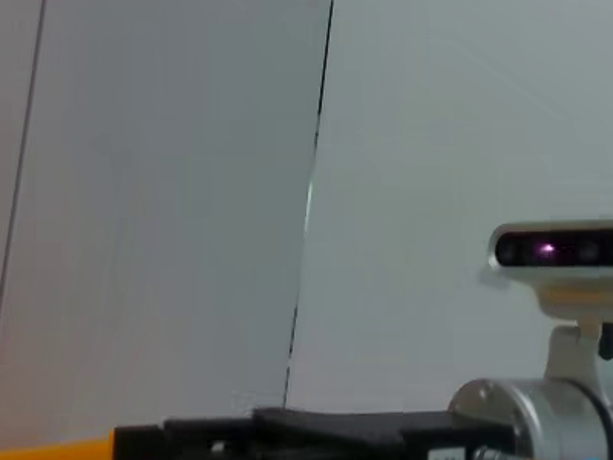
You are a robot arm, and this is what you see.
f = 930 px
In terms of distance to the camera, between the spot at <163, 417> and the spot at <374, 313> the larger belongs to the spot at <374, 313>.
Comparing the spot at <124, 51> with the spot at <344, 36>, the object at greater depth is the spot at <344, 36>.
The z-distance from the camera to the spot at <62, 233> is 638mm.
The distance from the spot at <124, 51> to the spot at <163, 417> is 294mm.
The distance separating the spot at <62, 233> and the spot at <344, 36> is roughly 440mm.
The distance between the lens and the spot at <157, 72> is 715mm.
